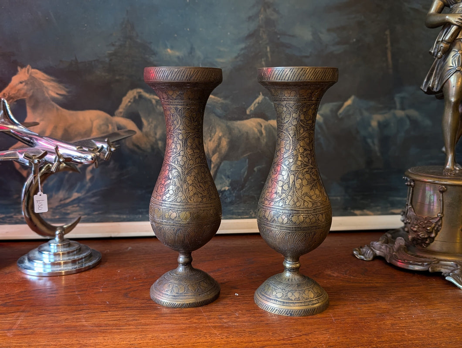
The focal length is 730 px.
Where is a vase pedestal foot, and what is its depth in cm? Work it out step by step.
Position in the image: (291, 295)
Opposite edges: (255, 292), (328, 299)
Span in the image = √((328 - 255)² + (299 - 292)²) = 73 px
Physical span ≈ 7.4 cm
Depth = focal length × physical span / span in the image = 730 × 7.4 / 73 = 74.0 cm
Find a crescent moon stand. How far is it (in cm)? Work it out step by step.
Position in the image: (56, 247)
Opposite edges: (30, 175), (66, 274)
Span in the image = √((66 - 30)² + (274 - 175)²) = 105 px
Physical span ≈ 12.1 cm
Depth = focal length × physical span / span in the image = 730 × 12.1 / 105 = 84.1 cm
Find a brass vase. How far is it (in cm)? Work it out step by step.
Position in the image: (294, 191)
Opposite edges: (290, 315), (298, 67)
Span in the image = √((298 - 290)² + (315 - 67)²) = 248 px
Physical span ≈ 24.1 cm
Depth = focal length × physical span / span in the image = 730 × 24.1 / 248 = 70.9 cm
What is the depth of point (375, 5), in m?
0.962
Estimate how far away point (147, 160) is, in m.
0.954
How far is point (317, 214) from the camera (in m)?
0.710
